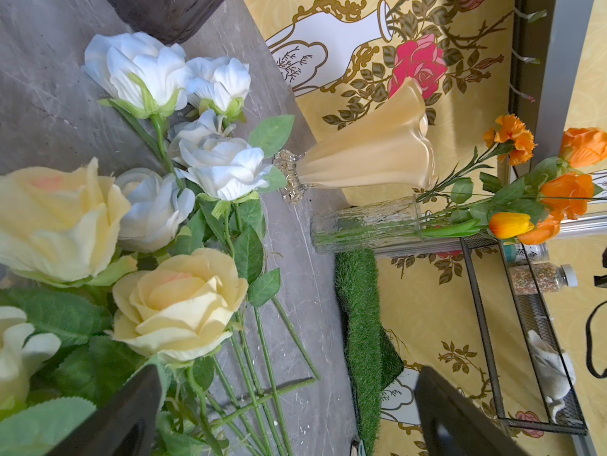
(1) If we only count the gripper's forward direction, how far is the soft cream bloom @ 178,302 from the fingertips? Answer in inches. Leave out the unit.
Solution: 2.2
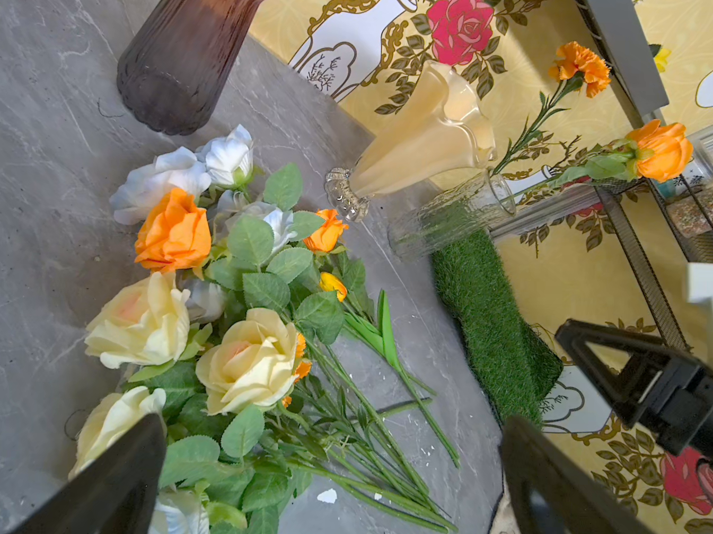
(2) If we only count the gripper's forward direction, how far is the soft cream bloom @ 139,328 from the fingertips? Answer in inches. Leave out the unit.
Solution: 5.0
